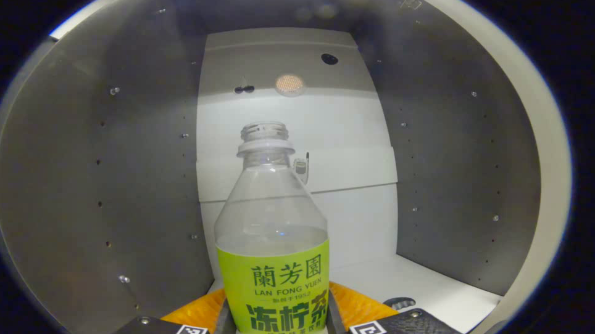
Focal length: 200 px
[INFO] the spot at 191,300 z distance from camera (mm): 172
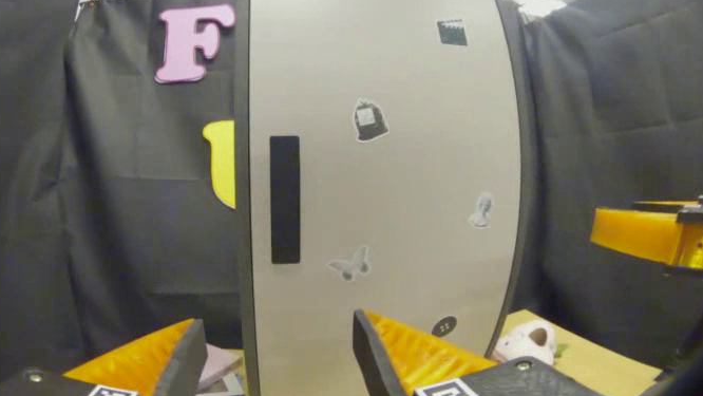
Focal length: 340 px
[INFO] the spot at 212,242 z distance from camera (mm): 949
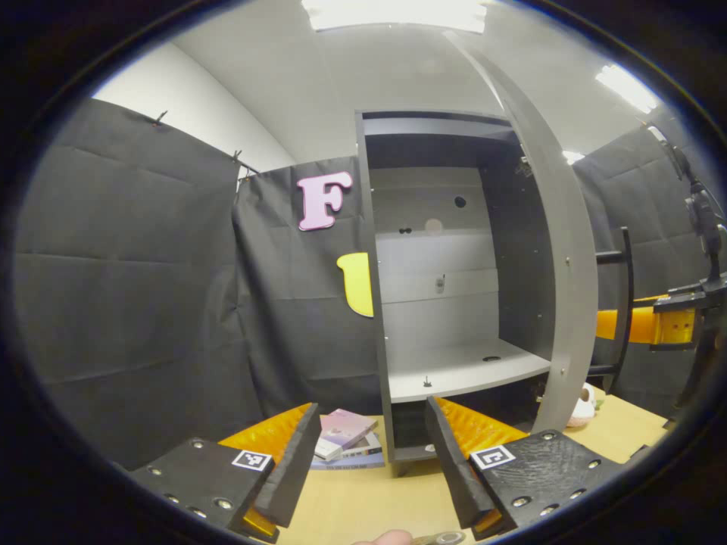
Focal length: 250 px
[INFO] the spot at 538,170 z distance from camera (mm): 378
